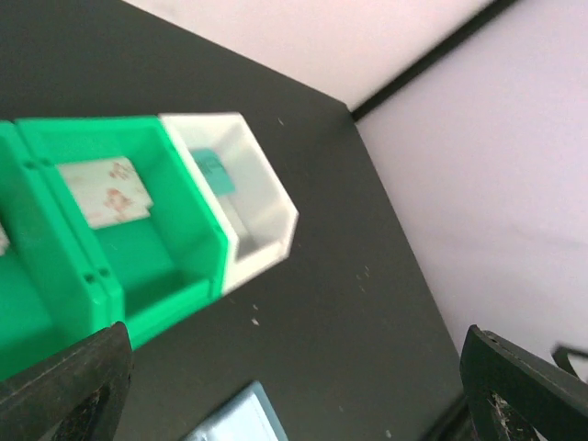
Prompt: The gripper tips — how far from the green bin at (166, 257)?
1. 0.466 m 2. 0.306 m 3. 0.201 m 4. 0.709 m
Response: 2. 0.306 m

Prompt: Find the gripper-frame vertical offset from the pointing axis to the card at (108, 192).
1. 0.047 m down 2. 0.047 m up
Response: 1. 0.047 m down

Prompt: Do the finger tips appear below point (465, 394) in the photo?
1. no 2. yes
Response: 1. no

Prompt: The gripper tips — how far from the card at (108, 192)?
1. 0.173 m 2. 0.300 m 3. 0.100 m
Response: 2. 0.300 m

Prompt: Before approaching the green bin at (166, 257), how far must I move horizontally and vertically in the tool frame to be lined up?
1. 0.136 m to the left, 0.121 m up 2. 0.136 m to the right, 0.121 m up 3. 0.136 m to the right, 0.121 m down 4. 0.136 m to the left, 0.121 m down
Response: 4. 0.136 m to the left, 0.121 m down

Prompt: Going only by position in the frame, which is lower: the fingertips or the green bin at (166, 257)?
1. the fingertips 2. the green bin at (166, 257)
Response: 1. the fingertips

